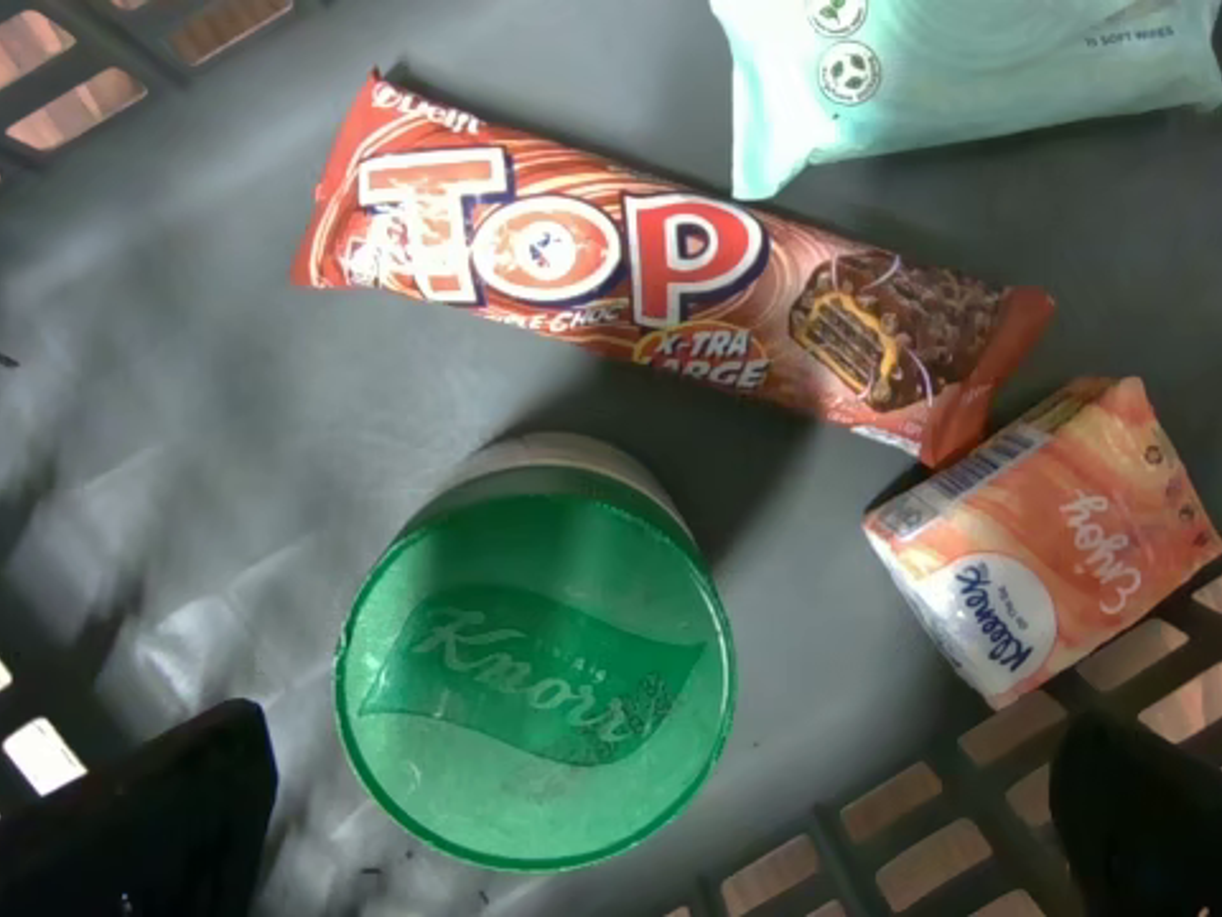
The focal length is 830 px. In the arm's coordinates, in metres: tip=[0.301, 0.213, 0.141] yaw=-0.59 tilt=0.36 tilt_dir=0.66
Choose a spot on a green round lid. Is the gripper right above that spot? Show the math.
Green round lid: at (535, 689)
Going straight down, the gripper lands at: (622, 638)
Gap right in the picture ≈ -0.015 m
Gap up in the picture ≈ -0.009 m
Picture right, in the arm's axes = (cos(yaw), sin(yaw)) = (cos(-0.59), sin(-0.59)) = (0.831, -0.556)
Picture up, in the arm's axes = (-sin(yaw), cos(yaw)) = (0.556, 0.831)
Move = gap right × picture right + gap up × picture up = -0.015 × (0.831, -0.556) + (-0.009) × (0.556, 0.831) = (-0.017, 0.001) m
Goal = tip + move = (0.301, 0.213) + (-0.017, 0.001) = (0.284, 0.214) m
Distance to move = √((-0.017)² + 0.001²) = 0.017 m
Lined up (within 0.02 m)? 0.017 < 0.02, so yes
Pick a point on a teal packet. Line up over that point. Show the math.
Teal packet: at (869, 77)
Going straight down, the gripper lands at: (622, 638)
Gap right in the picture ≈ 0.060 m
Gap up in the picture ≈ 0.110 m
Picture right, in the arm's axes = (cos(yaw), sin(yaw)) = (cos(-0.59), sin(-0.59)) = (0.831, -0.556)
Picture up, in the arm's axes = (-sin(yaw), cos(yaw)) = (0.556, 0.831)
Move = gap right × picture right + gap up × picture up = 0.060 × (0.831, -0.556) + 0.110 × (0.556, 0.831) = (0.111, 0.058) m
Goal = tip + move = (0.301, 0.213) + (0.111, 0.058) = (0.412, 0.271) m
Distance to move = √(0.111² + 0.058²) = 0.125 m
Lined up before moving (within 0.02 m)? 0.125 ≥ 0.02, so no
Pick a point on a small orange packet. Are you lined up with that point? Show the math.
Small orange packet: at (1055, 533)
Going straight down, the gripper lands at: (622, 638)
Gap right in the picture ≈ 0.107 m
Gap up in the picture ≈ 0.005 m
Picture right, in the arm's axes = (cos(yaw), sin(yaw)) = (cos(-0.59), sin(-0.59)) = (0.831, -0.556)
Picture up, in the arm's axes = (-sin(yaw), cos(yaw)) = (0.556, 0.831)
Move = gap right × picture right + gap up × picture up = 0.107 × (0.831, -0.556) + 0.005 × (0.556, 0.831) = (0.092, -0.055) m
Goal = tip + move = (0.301, 0.213) + (0.092, -0.055) = (0.393, 0.158) m
Distance to move = √(0.092² + (-0.055)²) = 0.107 m
Lined up (within 0.02 m)? 0.107 ≥ 0.02, so no
